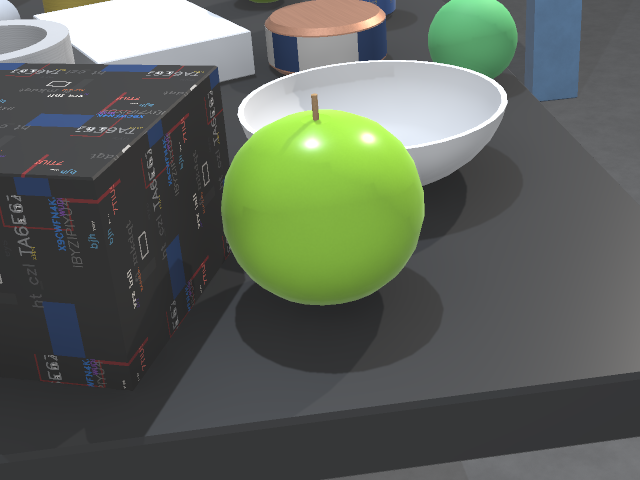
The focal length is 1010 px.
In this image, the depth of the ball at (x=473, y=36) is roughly 24.3 inches.
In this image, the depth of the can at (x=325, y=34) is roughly 26.4 inches.
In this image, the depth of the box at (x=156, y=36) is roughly 27.4 inches.
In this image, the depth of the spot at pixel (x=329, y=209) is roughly 14.8 inches.
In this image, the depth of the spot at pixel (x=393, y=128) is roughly 22.6 inches.
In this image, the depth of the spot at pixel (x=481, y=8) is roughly 24.5 inches.
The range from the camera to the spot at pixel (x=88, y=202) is 13.4 inches.
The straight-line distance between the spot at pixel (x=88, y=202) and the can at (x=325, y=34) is 14.2 inches.
